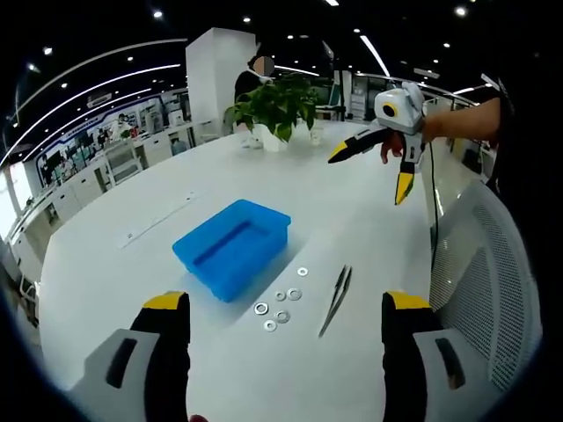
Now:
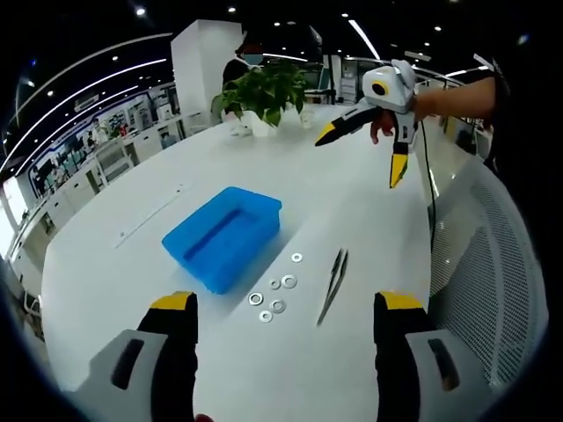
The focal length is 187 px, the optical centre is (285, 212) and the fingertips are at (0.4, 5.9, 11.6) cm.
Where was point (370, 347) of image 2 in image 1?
[376, 353]
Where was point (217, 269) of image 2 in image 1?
[225, 278]
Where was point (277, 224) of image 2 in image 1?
[285, 239]
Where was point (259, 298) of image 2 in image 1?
[264, 308]
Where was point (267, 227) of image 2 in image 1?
[276, 241]
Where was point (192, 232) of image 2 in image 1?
[202, 240]
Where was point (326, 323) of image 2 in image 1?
[328, 335]
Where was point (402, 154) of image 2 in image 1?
[408, 173]
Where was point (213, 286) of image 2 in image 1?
[220, 293]
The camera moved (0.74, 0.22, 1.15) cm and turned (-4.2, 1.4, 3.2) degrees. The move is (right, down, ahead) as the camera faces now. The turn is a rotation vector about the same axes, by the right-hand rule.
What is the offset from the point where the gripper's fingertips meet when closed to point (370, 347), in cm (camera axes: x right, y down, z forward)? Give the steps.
In image 1: (376, 353)
Lens distortion: too large to triangulate
Depth ≈ 15.4 cm
Right of the camera ≈ 9.7 cm
Down from the camera ≈ 15.4 cm
From the fingertips = (right, down, depth) - fingertips = (9.7, 15.4, 15.4) - (0.4, 5.9, 11.6) = (9.3, 9.5, 3.8) cm
Would the fingertips close on that exact spot? no
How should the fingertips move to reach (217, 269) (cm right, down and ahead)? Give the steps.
In image 1: (225, 278)
Lens distortion: small
Without the rotation = (225, 278) rotated by (4.2, -1.4, -3.2) degrees = (225, 267)
Shift in x = 225 - 217 = 8 px, too small to triangulate
Depth ≈ 20.0 cm
Right of the camera ≈ -7.9 cm
Down from the camera ≈ 6.7 cm
From the fingertips = (right, down, depth) - fingertips = (-7.9, 6.7, 20.0) - (0.4, 5.9, 11.6) = (-8.3, 0.8, 8.4) cm
Would the fingertips close on that exact spot? no
